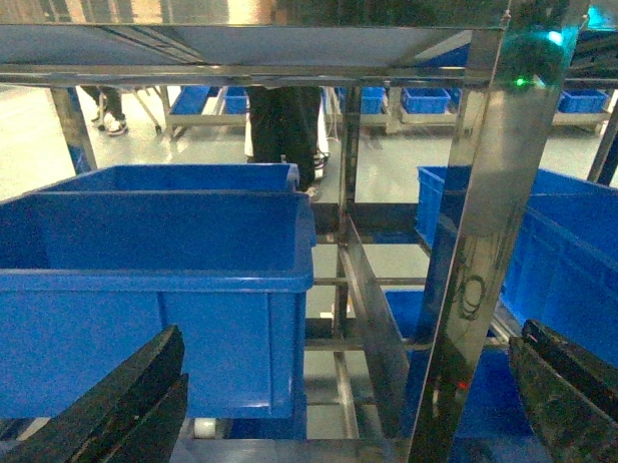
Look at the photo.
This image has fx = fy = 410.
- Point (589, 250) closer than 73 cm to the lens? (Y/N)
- Y
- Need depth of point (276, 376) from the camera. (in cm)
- Roughly 40.7 cm.
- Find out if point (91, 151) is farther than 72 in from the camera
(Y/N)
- N
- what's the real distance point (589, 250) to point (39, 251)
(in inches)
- Close to 31.0 in.
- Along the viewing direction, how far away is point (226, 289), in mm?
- The camera is 352 mm from point (226, 289).
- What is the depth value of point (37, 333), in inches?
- 15.2 in or so.
